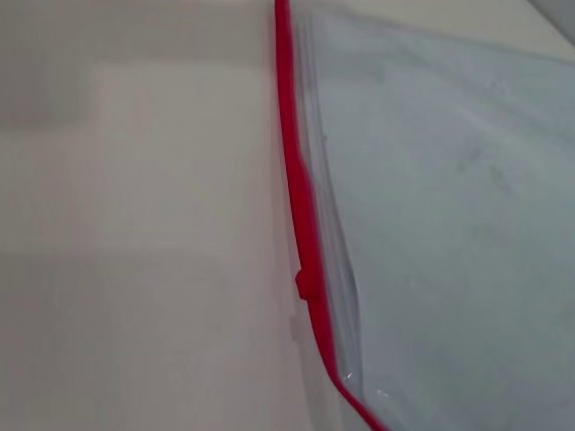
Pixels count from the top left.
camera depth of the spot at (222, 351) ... 215 mm
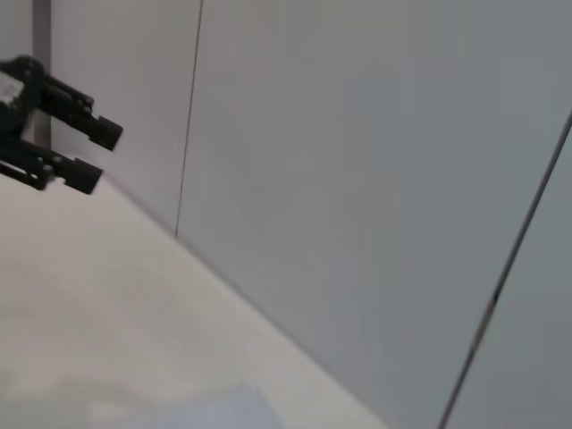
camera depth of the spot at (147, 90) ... 671 mm
